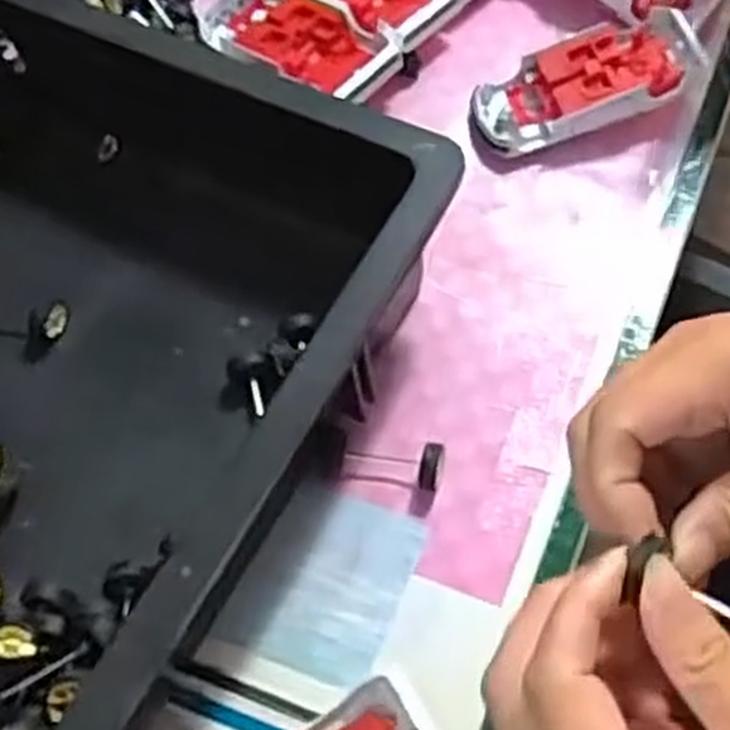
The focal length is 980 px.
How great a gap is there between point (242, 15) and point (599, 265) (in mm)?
263

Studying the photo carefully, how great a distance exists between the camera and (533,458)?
453 mm

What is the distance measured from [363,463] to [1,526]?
150mm

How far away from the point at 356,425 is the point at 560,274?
12.7 centimetres

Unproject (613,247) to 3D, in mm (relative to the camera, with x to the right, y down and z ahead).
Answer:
(129, -60, 498)

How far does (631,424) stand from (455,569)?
0.515 feet

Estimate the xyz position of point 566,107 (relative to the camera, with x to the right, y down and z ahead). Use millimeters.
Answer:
(108, -137, 507)

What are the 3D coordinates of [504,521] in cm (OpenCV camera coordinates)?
(6.3, 6.7, 44.5)

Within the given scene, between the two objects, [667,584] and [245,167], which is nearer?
[667,584]

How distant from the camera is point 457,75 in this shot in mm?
558

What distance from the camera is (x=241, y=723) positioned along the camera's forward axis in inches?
16.90

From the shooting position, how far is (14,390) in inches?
19.61

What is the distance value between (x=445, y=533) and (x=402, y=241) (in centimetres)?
13.0

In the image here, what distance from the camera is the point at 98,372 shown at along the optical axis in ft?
1.635

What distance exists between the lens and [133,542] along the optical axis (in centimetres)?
45.7

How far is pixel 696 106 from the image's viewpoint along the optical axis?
0.501 meters

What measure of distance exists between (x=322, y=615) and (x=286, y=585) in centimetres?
2.0

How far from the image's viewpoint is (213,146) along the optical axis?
0.536m

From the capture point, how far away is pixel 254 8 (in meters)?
0.579
